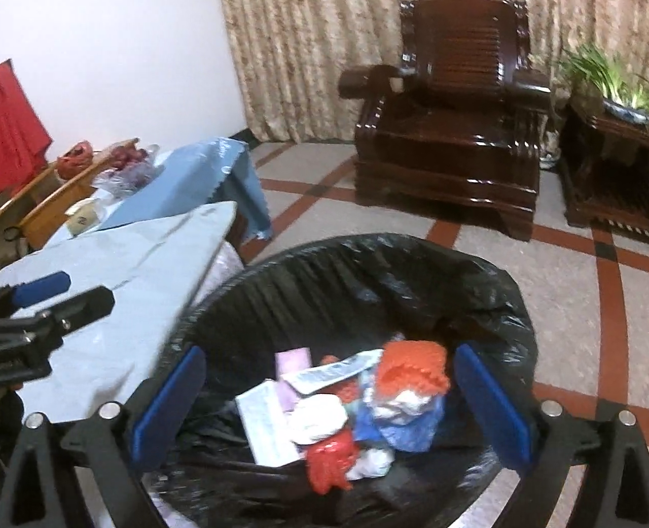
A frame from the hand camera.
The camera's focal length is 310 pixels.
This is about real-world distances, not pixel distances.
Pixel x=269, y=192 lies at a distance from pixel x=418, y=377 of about 165.2 cm.
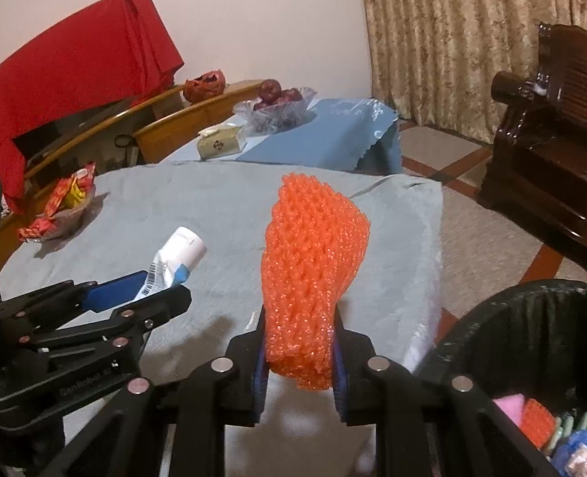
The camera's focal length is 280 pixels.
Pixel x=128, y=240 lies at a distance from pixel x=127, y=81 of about 113.9 cm.
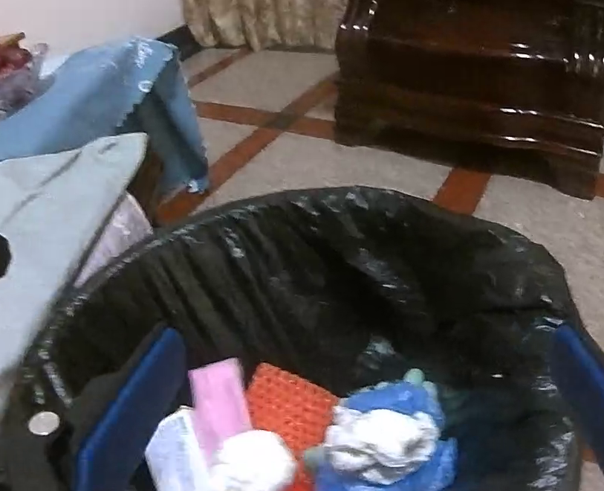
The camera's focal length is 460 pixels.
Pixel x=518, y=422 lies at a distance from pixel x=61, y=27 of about 238.3 cm.
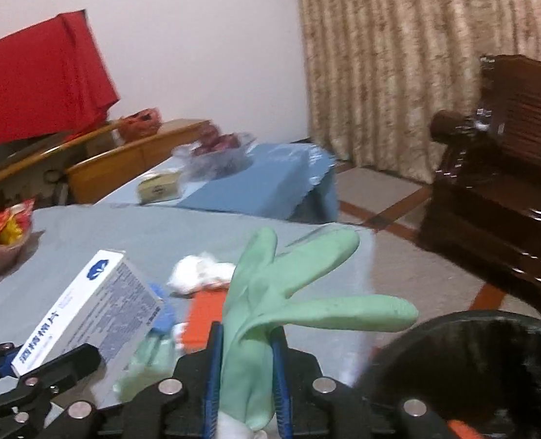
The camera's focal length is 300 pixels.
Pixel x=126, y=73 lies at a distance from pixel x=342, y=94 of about 163.2 cm.
